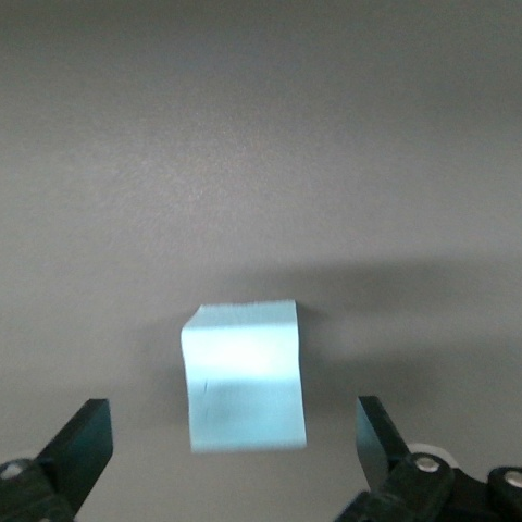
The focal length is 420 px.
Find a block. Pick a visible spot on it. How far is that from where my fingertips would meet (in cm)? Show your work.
Where the fingertips would meet: at (235, 425), depth ~ 16.4 cm
Block: at (244, 375), depth ~ 20.3 cm
Forward = object depth - fingertip depth = 20.3 - 16.4 = 3.9 cm
Right of the fingertips ~ 0.2 cm
Down from the fingertips ~ -0.9 cm
Total distance = sqrt(forward**2 + right**2 + down**2) = sqrt(3.9**2 + 0.2**2 + (-0.9)**2) = 4.0 cm
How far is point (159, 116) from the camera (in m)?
0.247
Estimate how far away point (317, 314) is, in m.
0.254
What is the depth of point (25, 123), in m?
0.250
